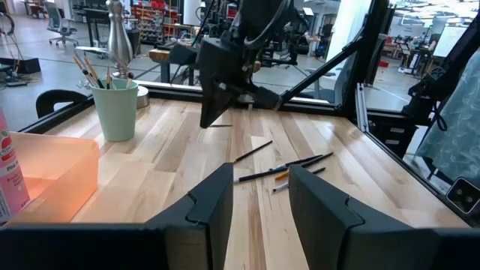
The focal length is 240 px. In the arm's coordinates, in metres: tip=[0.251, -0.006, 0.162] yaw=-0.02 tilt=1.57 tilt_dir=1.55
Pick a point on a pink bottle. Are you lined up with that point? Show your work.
Pink bottle: pixel (13, 192)
Going straight down, the gripper lands: below the picture
Gap right in the picture: about -0.245 m
Gap up in the picture: about 0.127 m
Picture right, in the arm's axes = (cos(yaw), sin(yaw)) = (cos(-0.02), sin(-0.02)) = (1.000, -0.020)
Picture up, in the arm's axes = (-sin(yaw), cos(yaw)) = (0.020, 1.000)
Move = gap right * picture right + gap up * picture up = -0.245 * (1.000, -0.020) + 0.127 * (0.020, 1.000) = (-0.242, 0.132) m
Target = tip + move = (0.251, -0.006) + (-0.242, 0.132) = (0.009, 0.126) m
Length of the move = sqrt((-0.242)^2 + 0.132^2) = 0.276 m
Lined up (within 0.02 m)? 0.276 >= 0.02, so no
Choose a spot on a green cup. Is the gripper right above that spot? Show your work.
Green cup: pixel (115, 100)
Going straight down, the gripper lands: below the picture
Gap right in the picture: about -0.232 m
Gap up in the picture: about 0.334 m
Picture right, in the arm's axes = (cos(yaw), sin(yaw)) = (cos(-0.02), sin(-0.02)) = (1.000, -0.020)
Picture up, in the arm's axes = (-sin(yaw), cos(yaw)) = (0.020, 1.000)
Move = gap right * picture right + gap up * picture up = -0.232 * (1.000, -0.020) + 0.334 * (0.020, 1.000) = (-0.225, 0.339) m
Target = tip + move = (0.251, -0.006) + (-0.225, 0.339) = (0.026, 0.333) m
Length of the move = sqrt((-0.225)^2 + 0.339^2) = 0.407 m
Lined up (within 0.02 m)? 0.407 >= 0.02, so no
